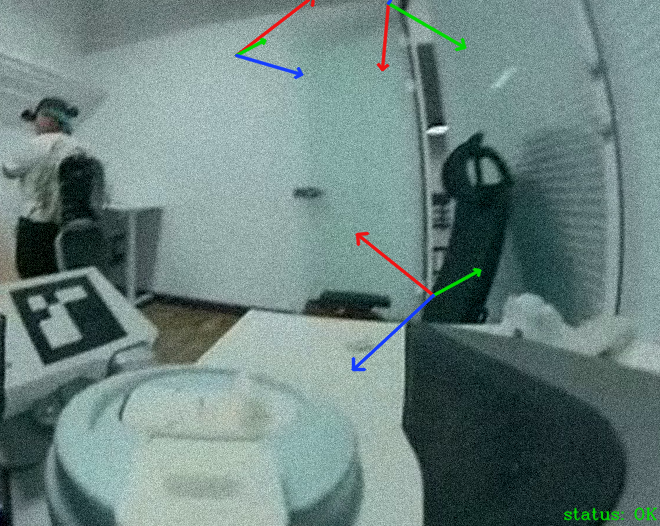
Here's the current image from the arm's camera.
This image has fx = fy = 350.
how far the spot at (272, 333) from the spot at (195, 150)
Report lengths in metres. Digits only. 2.40
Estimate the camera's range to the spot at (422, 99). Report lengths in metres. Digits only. 2.32
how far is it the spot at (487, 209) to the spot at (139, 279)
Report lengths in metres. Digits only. 2.91
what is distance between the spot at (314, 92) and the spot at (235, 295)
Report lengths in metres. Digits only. 1.69
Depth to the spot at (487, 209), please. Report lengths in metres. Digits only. 0.82
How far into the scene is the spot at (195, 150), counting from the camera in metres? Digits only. 2.60
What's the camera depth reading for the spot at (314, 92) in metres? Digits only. 2.40
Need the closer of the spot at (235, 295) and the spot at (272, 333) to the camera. spot at (272, 333)
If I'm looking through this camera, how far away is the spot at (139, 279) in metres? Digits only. 2.89
